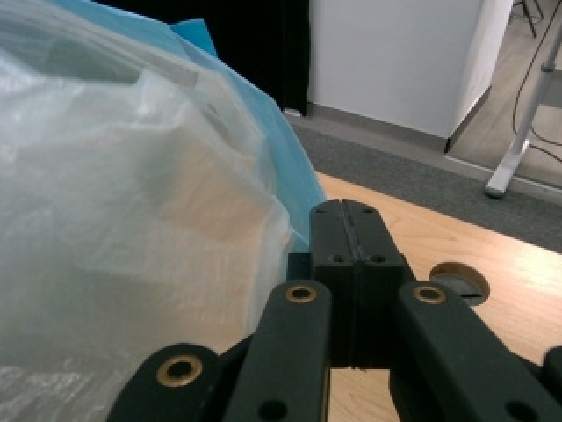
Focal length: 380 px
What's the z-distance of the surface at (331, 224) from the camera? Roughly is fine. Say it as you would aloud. Ten centimetres.
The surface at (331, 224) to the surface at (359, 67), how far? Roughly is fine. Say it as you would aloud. One hundred seventy-four centimetres.
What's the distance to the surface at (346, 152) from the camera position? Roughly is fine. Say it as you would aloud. One hundred seventy-one centimetres.
